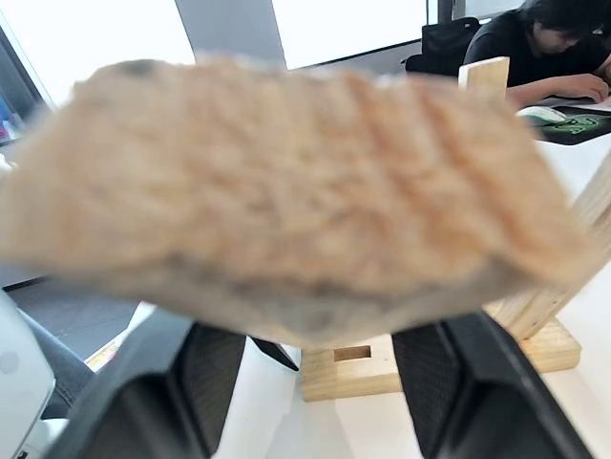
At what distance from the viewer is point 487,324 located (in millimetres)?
62

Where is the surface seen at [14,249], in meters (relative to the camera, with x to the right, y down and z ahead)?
(-0.044, 0.001, 0.043)

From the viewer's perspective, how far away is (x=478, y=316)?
6.3cm

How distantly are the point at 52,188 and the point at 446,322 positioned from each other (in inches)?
3.03

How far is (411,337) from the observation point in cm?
7.6

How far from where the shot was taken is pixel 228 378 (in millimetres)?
78

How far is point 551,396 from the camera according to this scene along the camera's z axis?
0.050 meters

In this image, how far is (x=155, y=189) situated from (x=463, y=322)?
0.216 feet

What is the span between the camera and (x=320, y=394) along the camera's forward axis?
25.9 cm

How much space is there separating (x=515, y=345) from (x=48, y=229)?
0.280 ft

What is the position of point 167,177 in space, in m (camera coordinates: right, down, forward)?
(-0.024, -0.011, 0.049)

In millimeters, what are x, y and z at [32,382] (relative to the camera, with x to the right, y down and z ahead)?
(-246, 123, 253)

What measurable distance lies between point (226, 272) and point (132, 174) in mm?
23

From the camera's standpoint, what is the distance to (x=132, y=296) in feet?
0.156

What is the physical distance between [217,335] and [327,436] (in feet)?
0.710

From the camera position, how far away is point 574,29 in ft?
2.672

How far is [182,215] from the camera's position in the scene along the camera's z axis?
1.87 inches

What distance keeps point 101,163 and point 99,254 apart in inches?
0.61
